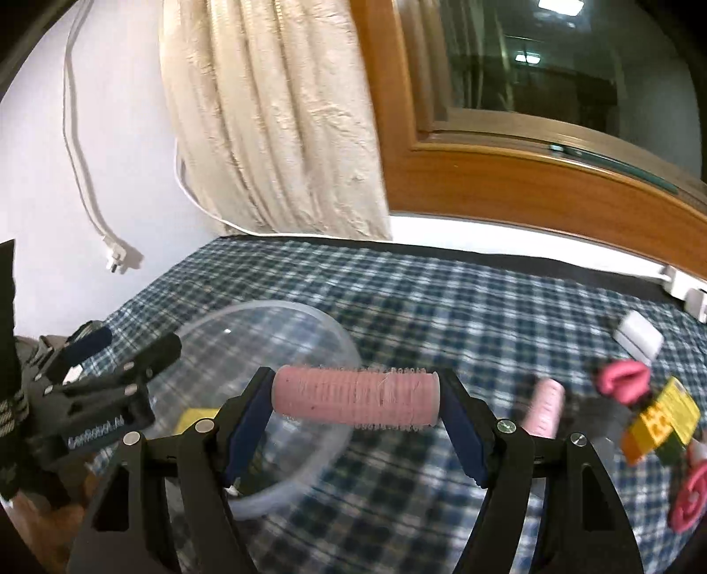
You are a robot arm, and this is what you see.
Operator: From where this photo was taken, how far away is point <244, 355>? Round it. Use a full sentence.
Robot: The distance from the camera to point <244, 355> is 11 in.
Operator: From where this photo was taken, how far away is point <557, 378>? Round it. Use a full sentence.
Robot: The distance from the camera to point <557, 378> is 7 in.
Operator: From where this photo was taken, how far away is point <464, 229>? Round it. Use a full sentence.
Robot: The distance from the camera to point <464, 229> is 15 in.
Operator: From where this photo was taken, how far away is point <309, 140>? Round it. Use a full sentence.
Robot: The distance from the camera to point <309, 140> is 15 in.
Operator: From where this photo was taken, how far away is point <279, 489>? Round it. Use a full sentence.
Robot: The distance from the camera to point <279, 489> is 5 in.
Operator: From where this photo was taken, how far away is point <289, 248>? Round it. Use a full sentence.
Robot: The distance from the camera to point <289, 248> is 19 in.
